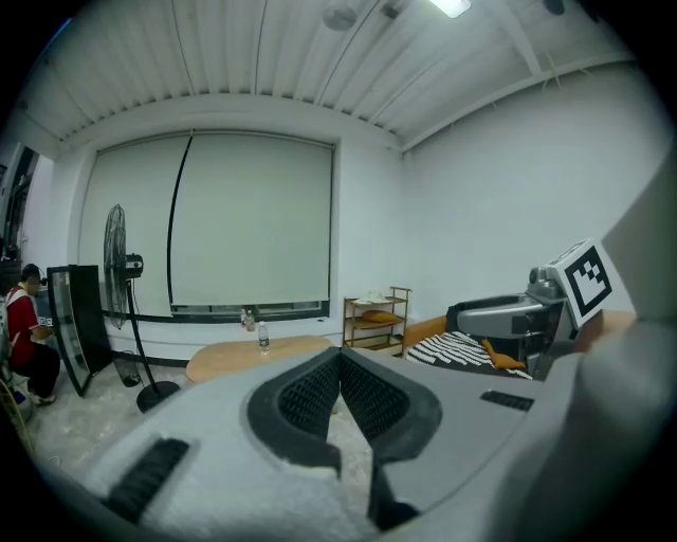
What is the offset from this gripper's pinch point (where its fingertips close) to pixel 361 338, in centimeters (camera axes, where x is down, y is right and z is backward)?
(76.8, 24.9, -174.3)

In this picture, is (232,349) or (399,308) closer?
(232,349)

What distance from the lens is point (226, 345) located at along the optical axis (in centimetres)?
102.1

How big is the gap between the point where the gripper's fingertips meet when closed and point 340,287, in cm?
164.2

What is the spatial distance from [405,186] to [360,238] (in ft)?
3.752

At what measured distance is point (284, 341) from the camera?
3.953 feet

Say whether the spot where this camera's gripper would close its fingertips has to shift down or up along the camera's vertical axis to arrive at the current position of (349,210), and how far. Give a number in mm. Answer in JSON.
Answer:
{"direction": "up", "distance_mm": 742}

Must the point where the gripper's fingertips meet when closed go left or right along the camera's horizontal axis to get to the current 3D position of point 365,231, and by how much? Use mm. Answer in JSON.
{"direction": "right", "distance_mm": 290}

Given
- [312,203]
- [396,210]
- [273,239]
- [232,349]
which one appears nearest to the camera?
[232,349]

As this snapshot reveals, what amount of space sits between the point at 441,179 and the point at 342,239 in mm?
1465

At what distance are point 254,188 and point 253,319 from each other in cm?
137.8

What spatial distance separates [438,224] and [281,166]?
1977 millimetres

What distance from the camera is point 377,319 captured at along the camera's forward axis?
66.48 inches

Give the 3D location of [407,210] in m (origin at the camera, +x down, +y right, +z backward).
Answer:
(-0.865, 0.962, -2.095)

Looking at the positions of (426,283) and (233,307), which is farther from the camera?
(426,283)

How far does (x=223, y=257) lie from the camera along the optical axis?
1.428 m

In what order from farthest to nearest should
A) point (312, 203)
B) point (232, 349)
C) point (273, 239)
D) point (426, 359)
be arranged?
point (312, 203) > point (273, 239) > point (426, 359) > point (232, 349)

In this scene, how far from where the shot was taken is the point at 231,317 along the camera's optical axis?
5.310 ft

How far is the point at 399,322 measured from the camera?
169.4 cm

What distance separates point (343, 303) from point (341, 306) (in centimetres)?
4.3

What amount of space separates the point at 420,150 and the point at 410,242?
4.471ft

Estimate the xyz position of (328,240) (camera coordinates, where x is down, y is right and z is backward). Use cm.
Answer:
(-36.0, -13.9, -188.8)

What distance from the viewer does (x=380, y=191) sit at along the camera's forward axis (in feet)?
6.216

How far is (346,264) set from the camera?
176.2cm

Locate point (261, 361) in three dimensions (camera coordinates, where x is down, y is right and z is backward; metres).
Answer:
(0.592, -0.510, -0.901)

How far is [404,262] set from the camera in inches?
82.76

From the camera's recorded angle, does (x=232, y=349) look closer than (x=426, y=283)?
Yes
